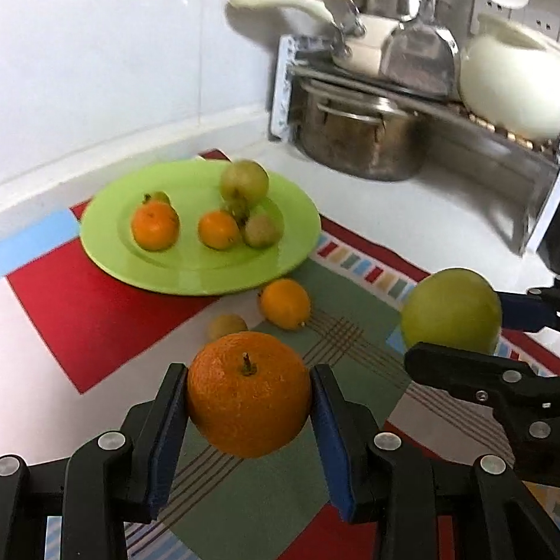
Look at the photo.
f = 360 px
Operator: Select the object that is smaller in real life: the steel pot seen at [349, 131] or the brownish-green fruit seen at [244, 179].
Robot: brownish-green fruit
Operator: The camera is staying still. Which way should the green plate seen at [188, 267] move so it's centred from side to side in the photo?
Robot: right
Operator: The brownish-green fruit seen at [244, 179] remains still. In the picture, must the green plate seen at [188, 267] travel down or up to get to it?
Robot: up
Operator: Taking the steel pot seen at [349, 131] as the reference point, is the green plate seen at [188, 267] to the right or to the left in the picture?
Robot: left
Operator: Would a person carrying the steel pot seen at [349, 131] over to the brownish-green fruit seen at [244, 179] have to move it toward the right or the left side of the photo?
Robot: left
Operator: To place the steel pot seen at [349, 131] at the green plate seen at [188, 267], would a person move it down or up in the picture?
Robot: down
